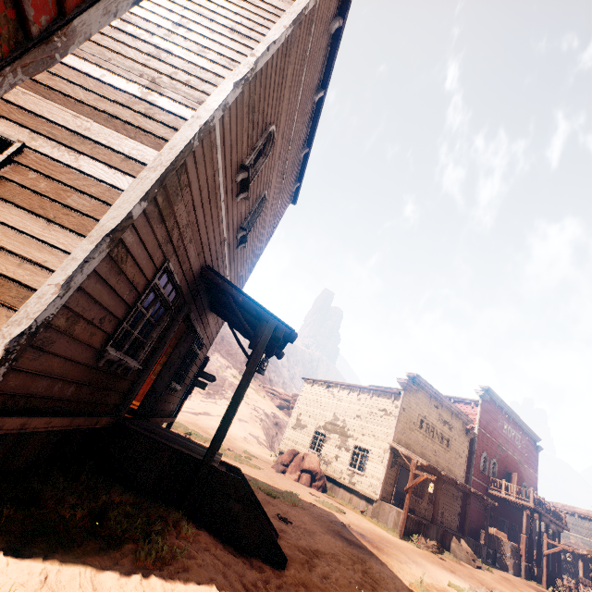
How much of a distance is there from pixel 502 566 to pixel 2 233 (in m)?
31.4

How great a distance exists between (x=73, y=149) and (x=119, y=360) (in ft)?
8.89

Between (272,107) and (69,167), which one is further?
(272,107)

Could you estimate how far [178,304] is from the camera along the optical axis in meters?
5.69

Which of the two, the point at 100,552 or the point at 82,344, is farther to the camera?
the point at 82,344

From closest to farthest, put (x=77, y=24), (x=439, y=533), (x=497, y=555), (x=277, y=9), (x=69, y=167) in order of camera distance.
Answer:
(x=77, y=24) → (x=69, y=167) → (x=277, y=9) → (x=439, y=533) → (x=497, y=555)

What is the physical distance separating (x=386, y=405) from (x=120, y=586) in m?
19.5

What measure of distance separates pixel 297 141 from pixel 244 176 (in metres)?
4.68

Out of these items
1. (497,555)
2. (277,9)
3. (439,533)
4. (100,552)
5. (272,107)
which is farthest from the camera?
(497,555)

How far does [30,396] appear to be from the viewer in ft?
9.55

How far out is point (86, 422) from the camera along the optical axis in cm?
401

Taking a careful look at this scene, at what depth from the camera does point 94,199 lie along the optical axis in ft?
10.1

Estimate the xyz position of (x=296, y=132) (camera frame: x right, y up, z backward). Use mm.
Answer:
(14, 4826, -8750)

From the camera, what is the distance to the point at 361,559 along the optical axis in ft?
25.0

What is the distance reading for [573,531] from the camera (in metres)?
32.0

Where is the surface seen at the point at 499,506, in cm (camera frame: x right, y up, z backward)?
(1818, -1876, -2639)

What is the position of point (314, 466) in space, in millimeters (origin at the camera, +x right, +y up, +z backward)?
(1126, -10657, -18484)

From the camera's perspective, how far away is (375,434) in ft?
63.1

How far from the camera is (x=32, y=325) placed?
2.53 m

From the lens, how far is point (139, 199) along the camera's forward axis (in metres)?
3.15

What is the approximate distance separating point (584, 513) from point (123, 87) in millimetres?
50594

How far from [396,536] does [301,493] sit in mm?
4858

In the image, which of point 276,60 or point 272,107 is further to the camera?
point 272,107
